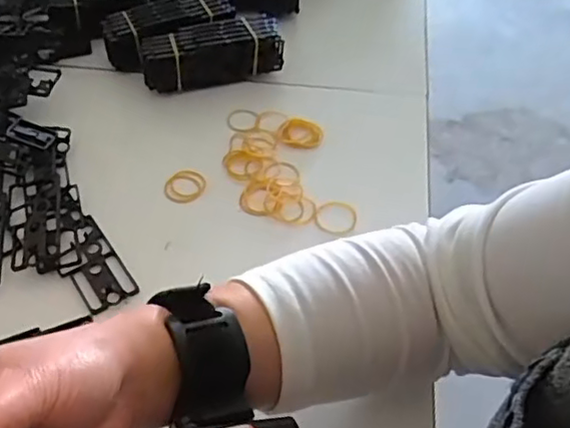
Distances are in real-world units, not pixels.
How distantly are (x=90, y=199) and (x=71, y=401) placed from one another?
0.280m

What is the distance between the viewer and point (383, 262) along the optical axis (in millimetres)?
343

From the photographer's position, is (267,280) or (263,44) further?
(263,44)

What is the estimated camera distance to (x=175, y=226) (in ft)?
1.551

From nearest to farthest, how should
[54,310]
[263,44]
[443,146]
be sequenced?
[54,310], [263,44], [443,146]

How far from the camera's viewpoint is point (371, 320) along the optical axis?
0.323m

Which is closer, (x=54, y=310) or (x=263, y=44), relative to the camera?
(x=54, y=310)

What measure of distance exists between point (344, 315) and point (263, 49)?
33.7 cm

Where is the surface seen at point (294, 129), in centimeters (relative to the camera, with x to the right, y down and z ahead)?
(0.6, -7.3, 54.6)

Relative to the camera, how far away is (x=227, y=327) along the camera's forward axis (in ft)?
0.948

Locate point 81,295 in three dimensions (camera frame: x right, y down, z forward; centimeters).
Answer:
(-14.4, 5.8, 42.2)

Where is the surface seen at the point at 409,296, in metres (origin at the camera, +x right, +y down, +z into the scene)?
(0.062, 0.043, 0.336)

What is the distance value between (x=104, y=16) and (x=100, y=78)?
8.0 cm

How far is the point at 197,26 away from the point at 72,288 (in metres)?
0.289

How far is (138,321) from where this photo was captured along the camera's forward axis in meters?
0.275

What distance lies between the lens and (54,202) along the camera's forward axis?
0.466 metres

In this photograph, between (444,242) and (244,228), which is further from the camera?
(244,228)

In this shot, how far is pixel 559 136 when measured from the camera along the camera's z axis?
1823mm

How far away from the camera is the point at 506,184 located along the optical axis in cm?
173.4

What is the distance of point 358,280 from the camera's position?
331mm

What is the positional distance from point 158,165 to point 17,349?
11.48 inches

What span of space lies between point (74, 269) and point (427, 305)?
0.807 feet

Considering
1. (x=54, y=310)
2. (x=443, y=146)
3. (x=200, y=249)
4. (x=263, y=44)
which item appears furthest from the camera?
(x=443, y=146)
